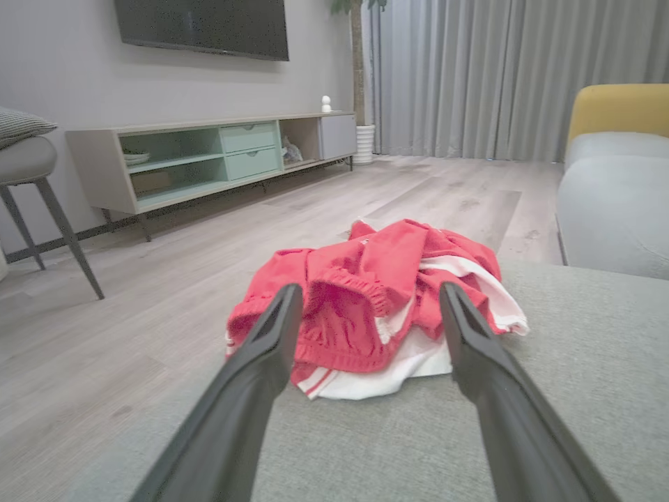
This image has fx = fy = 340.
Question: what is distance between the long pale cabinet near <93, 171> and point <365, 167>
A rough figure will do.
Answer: 7 feet.

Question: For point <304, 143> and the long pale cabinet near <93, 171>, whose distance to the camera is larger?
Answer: Point <304, 143>.

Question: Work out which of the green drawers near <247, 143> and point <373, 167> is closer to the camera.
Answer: The green drawers near <247, 143>.

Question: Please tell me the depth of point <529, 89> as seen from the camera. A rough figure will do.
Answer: 10 feet.

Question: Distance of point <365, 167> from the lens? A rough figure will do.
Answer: 11 feet.

